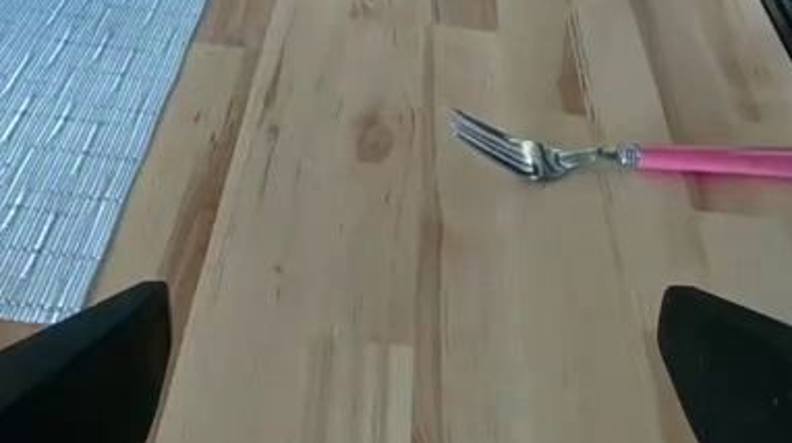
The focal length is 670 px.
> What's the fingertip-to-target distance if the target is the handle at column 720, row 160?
11.3 inches
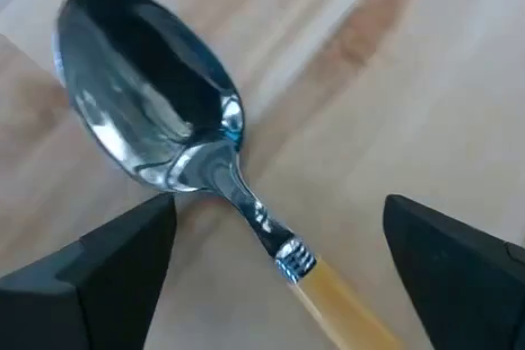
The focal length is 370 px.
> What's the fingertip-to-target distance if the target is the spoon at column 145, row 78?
2.2 inches
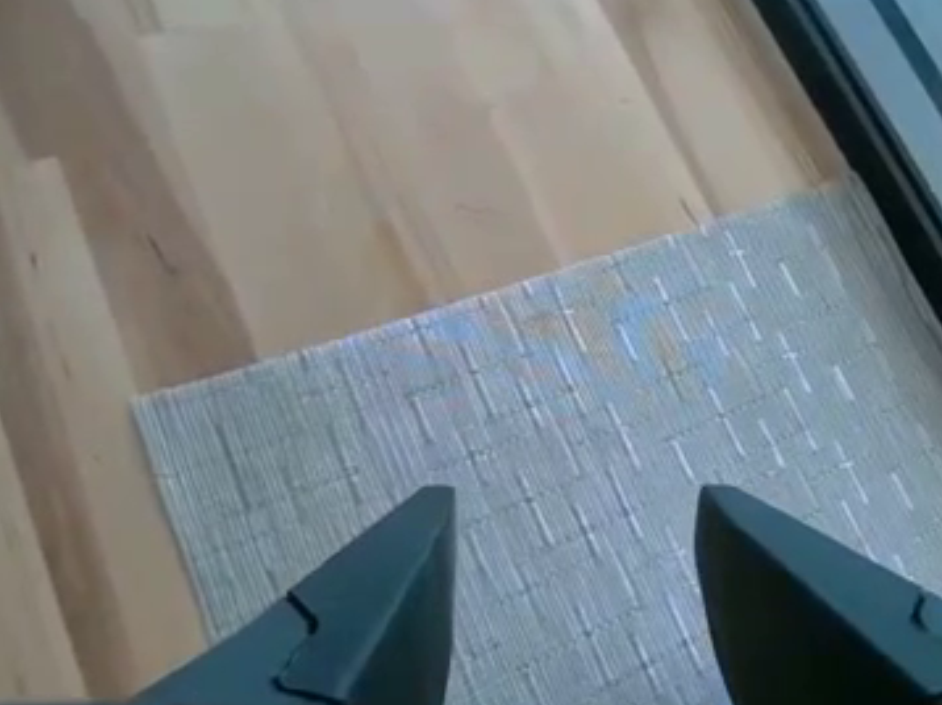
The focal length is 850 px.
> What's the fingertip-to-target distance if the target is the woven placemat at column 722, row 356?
11.3 inches
